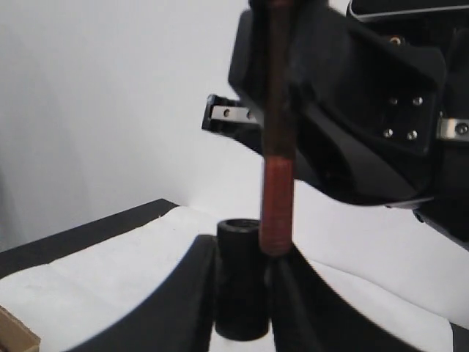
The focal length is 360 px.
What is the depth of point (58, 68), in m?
0.956
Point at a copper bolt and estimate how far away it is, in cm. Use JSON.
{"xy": [278, 147], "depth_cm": 9.3}
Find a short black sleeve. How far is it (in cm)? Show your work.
Pixel: (241, 284)
Endpoints: (218, 279), (264, 280)
Apparent size = sqrt((264 - 218)**2 + (280 - 279)**2) = 46 px
Actual size ~ 1.3 cm
Distance = focal length * actual size / apparent size = 360 * 1.3 / 46 = 10.2 cm
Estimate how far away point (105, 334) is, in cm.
6.5
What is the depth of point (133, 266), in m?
0.608
